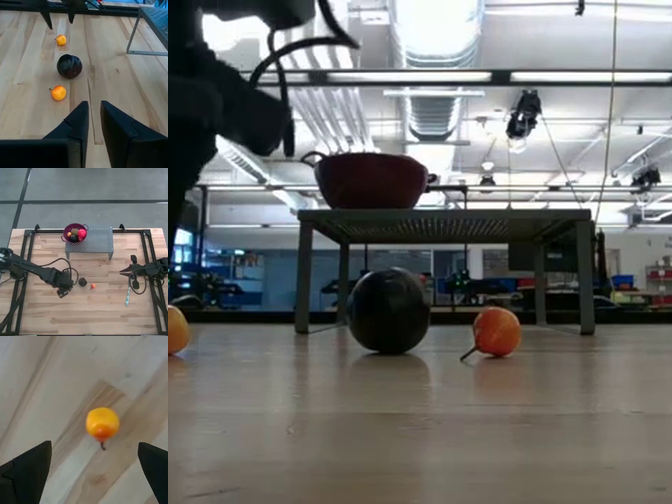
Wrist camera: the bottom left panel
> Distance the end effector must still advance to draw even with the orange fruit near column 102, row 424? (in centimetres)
It's 2.1 centimetres.
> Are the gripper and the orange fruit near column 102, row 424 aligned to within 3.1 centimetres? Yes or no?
yes
